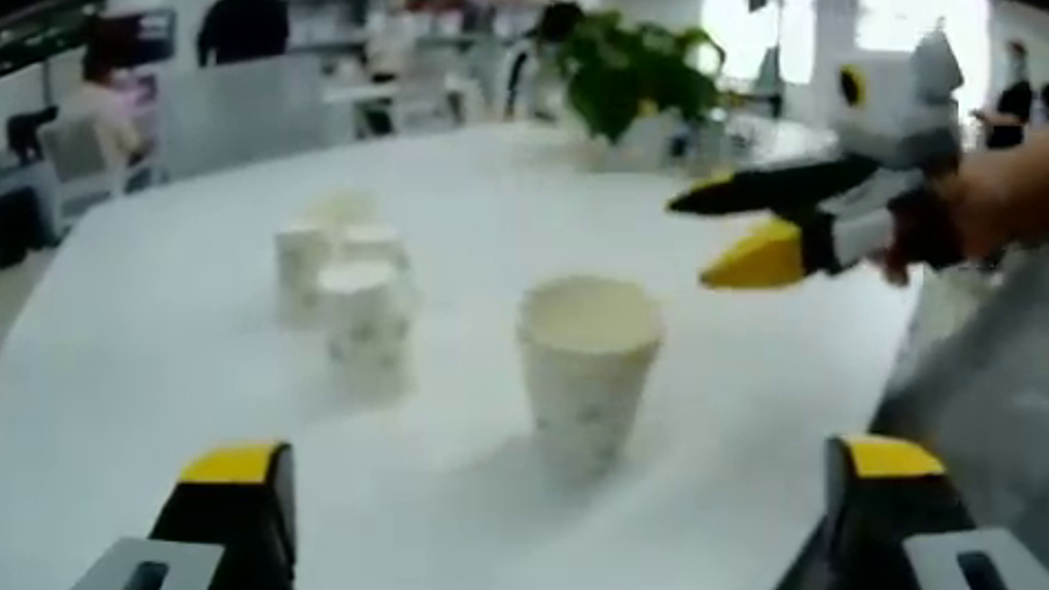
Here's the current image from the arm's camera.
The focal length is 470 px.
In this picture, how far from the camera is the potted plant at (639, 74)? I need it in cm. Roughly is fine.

77 centimeters

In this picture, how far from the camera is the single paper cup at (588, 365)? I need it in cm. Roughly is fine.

19 centimeters

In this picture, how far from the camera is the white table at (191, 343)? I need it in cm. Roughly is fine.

32 centimeters

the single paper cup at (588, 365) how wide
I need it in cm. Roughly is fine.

6 centimeters

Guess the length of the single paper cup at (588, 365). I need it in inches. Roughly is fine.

4 inches

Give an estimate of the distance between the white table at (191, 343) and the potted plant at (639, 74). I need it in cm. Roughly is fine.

76 centimeters

